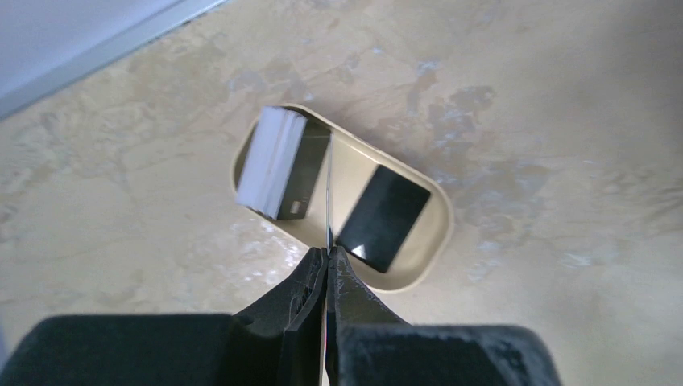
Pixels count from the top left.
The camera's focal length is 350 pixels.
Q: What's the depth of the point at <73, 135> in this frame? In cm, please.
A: 38.1
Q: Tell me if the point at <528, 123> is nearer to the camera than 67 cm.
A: Yes
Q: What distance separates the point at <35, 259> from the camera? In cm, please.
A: 39.5
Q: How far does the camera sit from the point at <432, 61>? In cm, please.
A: 30.7
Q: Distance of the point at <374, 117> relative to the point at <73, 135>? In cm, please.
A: 33.6
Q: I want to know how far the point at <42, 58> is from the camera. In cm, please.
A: 37.0
